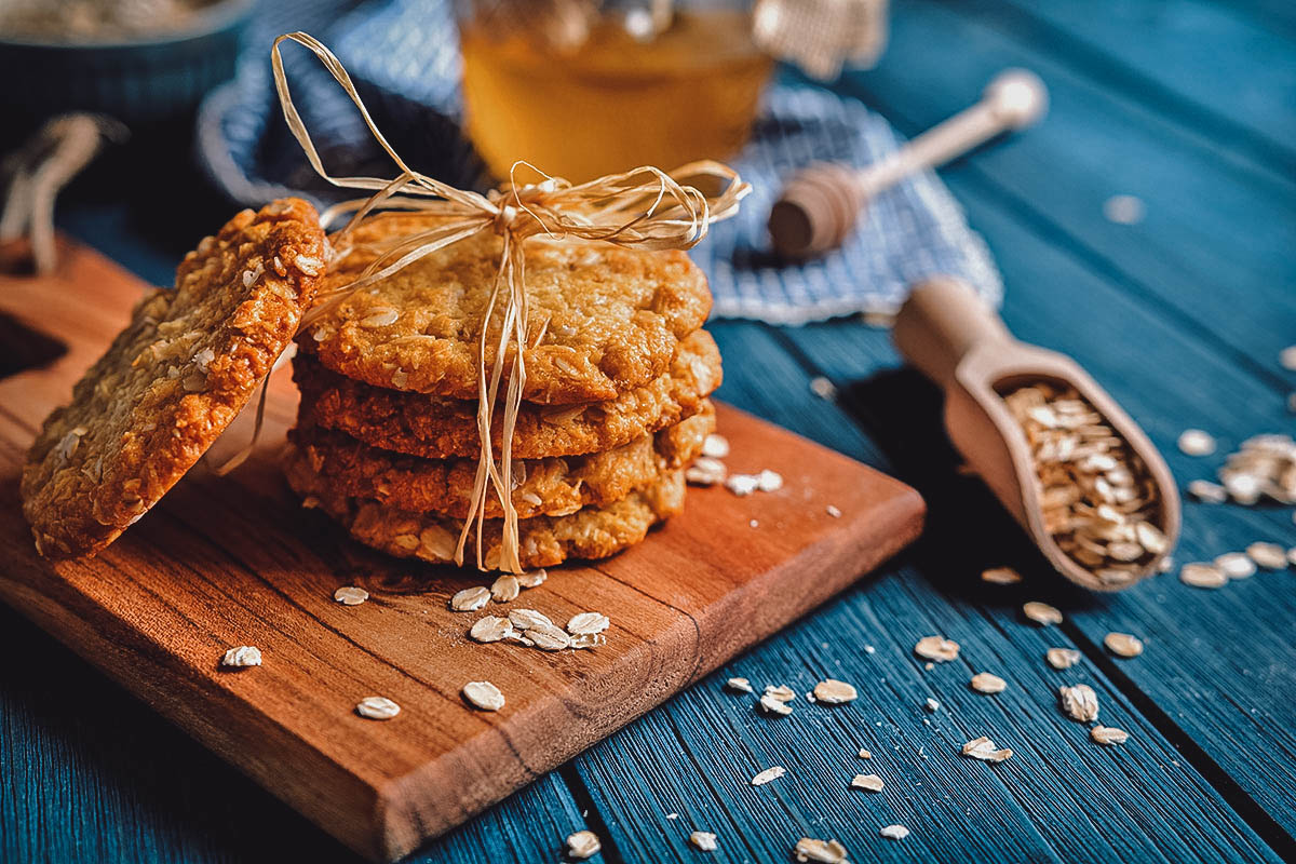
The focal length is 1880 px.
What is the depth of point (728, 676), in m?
0.347
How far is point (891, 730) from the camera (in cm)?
33.6
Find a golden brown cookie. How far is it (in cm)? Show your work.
Pixel: (534, 420)
Endpoints: (300, 420), (701, 404)
Size in pixels = √((701 - 300)² + (420 - 404)²) = 401 px
True size ≈ 7.2 cm
Depth = focal length · true size / size in pixels = 1880 · 7.2 / 401 = 33.8 cm
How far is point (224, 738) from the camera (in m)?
0.316
